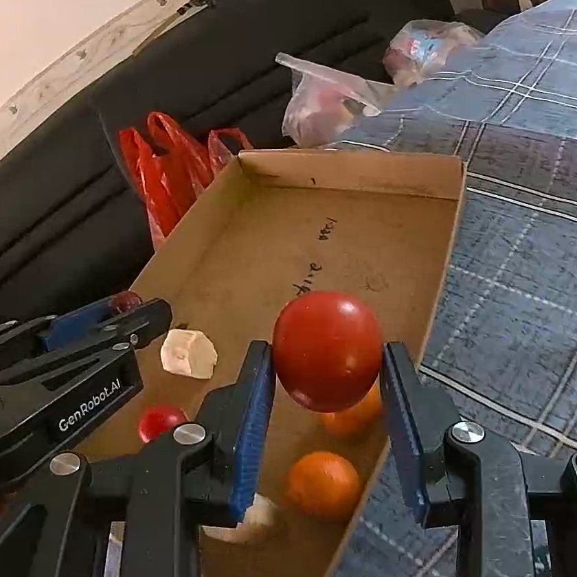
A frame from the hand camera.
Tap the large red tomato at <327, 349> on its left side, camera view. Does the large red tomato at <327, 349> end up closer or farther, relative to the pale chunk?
farther
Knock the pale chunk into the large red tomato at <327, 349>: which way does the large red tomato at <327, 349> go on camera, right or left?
right
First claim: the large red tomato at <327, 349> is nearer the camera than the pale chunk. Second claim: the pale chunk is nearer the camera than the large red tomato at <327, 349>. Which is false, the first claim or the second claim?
the second claim
